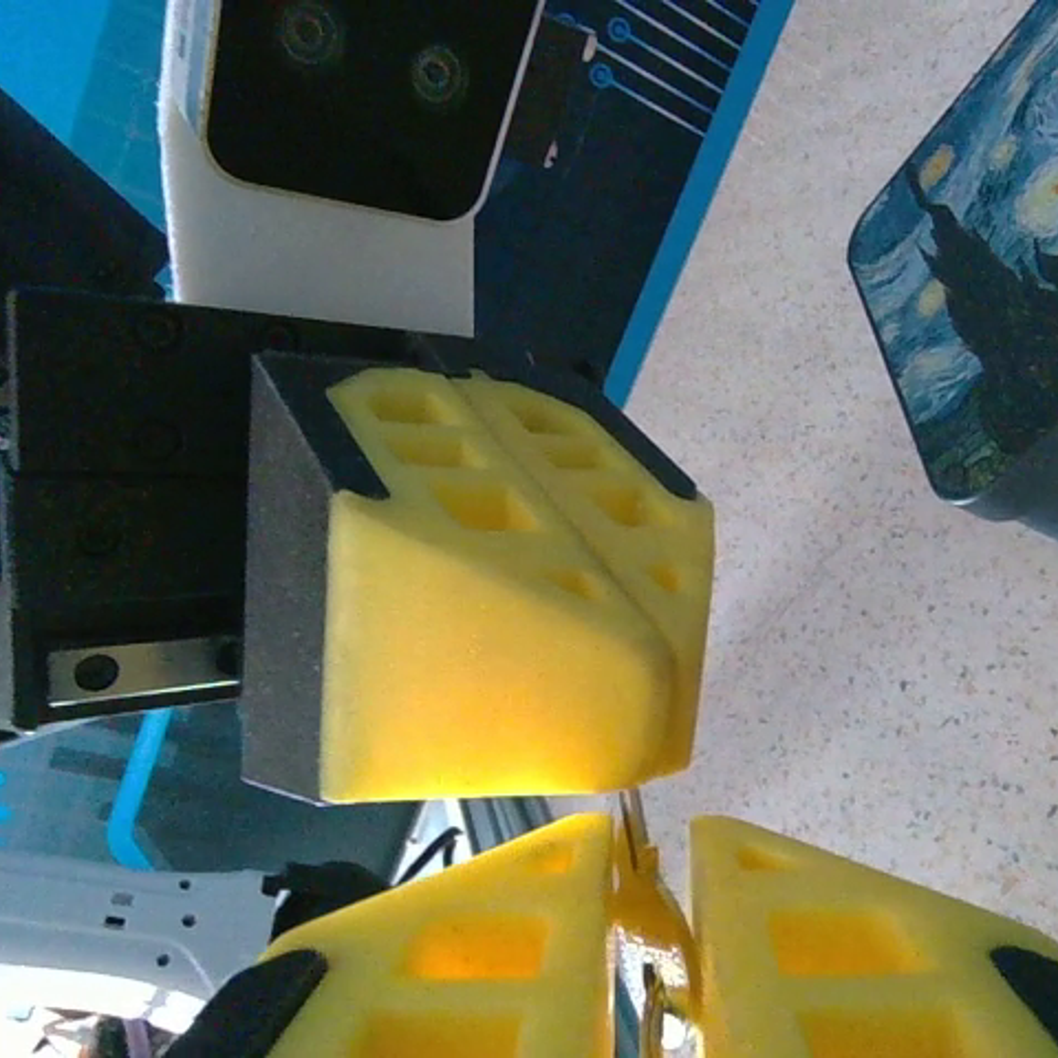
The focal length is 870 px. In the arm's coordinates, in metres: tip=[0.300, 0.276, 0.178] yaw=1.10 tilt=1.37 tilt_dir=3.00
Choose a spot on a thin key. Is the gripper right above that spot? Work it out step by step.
Thin key: pixel (638, 893)
Where the gripper would land: (653, 858)
Offset right in the picture ≈ 0.004 m
Offset up in the picture ≈ -0.006 m
Picture right, in the arm's axes = (cos(yaw), sin(yaw)) = (cos(1.10), sin(1.10)) = (0.454, 0.891)
Picture up, in the arm's axes = (-sin(yaw), cos(yaw)) = (-0.891, 0.454)
Move = offset right × picture right + offset up × picture up = 0.004 × (0.454, 0.891) + (-0.006) × (-0.891, 0.454) = (0.007, 0.001) m
New position = tip + move = (0.300, 0.276) + (0.007, 0.001) = (0.307, 0.277) m
Distance to move = √(0.007² + 0.001²) = 0.007 m
Lined up (within 0.02 m)? 0.007 < 0.02, so yes
